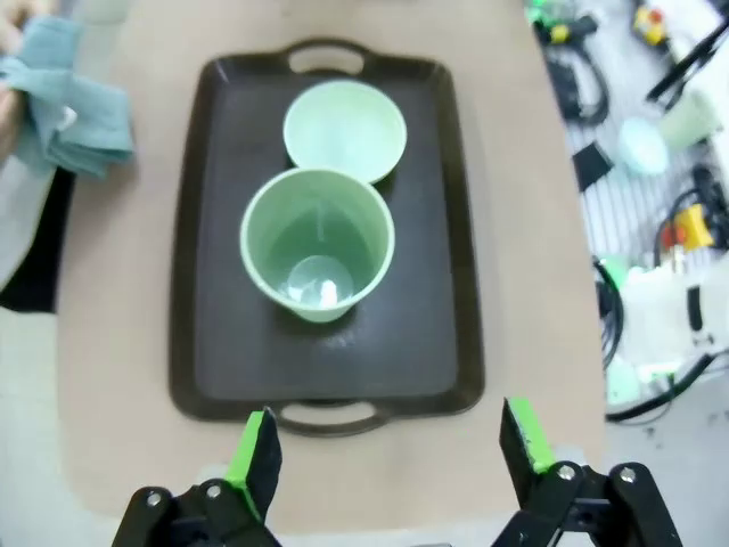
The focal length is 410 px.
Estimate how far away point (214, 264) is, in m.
0.383
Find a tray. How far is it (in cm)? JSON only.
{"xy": [403, 353], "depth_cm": 38.4}
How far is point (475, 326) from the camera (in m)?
0.377
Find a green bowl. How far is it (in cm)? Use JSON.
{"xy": [345, 128], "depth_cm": 38.2}
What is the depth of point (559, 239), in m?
0.433
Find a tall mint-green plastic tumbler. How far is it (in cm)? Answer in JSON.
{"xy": [317, 228], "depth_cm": 32.3}
